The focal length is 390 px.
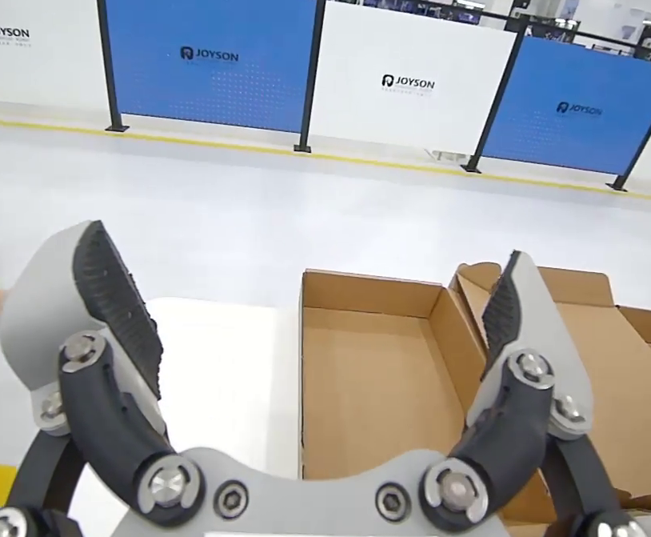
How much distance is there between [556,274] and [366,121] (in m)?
2.53

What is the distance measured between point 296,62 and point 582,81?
7.070ft

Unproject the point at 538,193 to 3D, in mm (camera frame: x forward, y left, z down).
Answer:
(2934, -1635, -575)

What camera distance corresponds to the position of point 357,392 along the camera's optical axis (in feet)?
1.56

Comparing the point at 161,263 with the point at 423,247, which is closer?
the point at 161,263

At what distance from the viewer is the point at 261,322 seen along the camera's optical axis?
535 mm

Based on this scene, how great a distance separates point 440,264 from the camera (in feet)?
6.36

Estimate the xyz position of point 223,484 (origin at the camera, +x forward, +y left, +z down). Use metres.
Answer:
(0.066, 0.017, 0.036)

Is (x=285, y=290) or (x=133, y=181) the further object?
(x=133, y=181)

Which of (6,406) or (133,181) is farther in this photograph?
(133,181)

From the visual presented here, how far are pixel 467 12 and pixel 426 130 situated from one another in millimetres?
847

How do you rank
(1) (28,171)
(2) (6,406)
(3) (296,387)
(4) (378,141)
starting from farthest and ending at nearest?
1. (4) (378,141)
2. (1) (28,171)
3. (2) (6,406)
4. (3) (296,387)

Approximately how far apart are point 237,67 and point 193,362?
2583 mm

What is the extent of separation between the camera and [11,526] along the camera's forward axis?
0.217 ft

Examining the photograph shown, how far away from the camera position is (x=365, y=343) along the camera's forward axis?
537mm

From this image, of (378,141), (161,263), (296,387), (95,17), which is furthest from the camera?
(378,141)

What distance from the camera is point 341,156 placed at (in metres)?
2.84

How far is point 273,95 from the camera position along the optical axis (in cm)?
265.1

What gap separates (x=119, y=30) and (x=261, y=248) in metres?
1.88

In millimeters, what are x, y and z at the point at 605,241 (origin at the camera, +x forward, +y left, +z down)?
(2463, -1789, -173)

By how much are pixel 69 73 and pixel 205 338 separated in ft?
9.49

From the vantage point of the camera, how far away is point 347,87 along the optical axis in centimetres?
268.0

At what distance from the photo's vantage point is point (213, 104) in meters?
2.65
